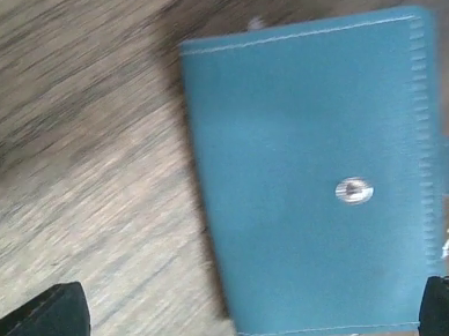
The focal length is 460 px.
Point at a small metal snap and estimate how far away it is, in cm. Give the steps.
Pixel: (354, 191)
Opposite edges: (336, 191), (373, 191)
Apparent size = 373 - 336 = 37 px
Actual size: about 1.1 cm
Depth = focal length * actual size / apparent size = 460 * 1.1 / 37 = 13.7 cm
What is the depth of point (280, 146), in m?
0.137
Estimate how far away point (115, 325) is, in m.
0.145
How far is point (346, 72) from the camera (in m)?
0.130
